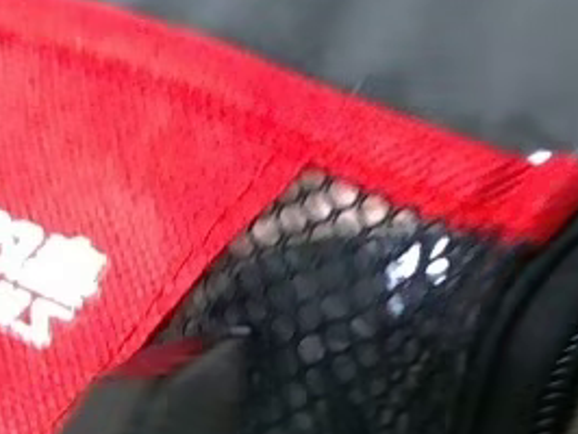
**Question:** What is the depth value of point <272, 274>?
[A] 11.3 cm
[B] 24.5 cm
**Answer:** A

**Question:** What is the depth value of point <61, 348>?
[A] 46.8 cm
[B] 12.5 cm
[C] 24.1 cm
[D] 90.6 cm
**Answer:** B

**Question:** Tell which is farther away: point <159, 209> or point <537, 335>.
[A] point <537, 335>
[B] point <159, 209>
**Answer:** B

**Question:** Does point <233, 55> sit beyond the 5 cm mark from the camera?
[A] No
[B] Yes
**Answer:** B

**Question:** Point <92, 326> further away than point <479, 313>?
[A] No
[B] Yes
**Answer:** B

